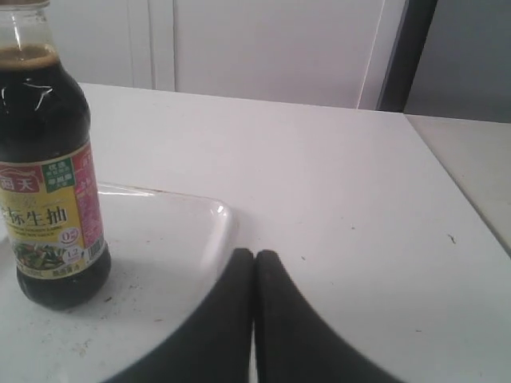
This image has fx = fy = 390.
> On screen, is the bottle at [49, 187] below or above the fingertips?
Above.
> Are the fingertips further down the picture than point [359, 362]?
No.
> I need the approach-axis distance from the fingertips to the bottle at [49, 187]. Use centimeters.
Around 13 cm.
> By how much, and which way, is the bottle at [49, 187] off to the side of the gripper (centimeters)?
Left 13 cm.
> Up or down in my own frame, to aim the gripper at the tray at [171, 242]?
Down.
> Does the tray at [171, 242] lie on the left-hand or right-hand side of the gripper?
Left.
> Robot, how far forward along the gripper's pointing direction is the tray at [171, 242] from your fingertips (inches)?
Around 9 in.
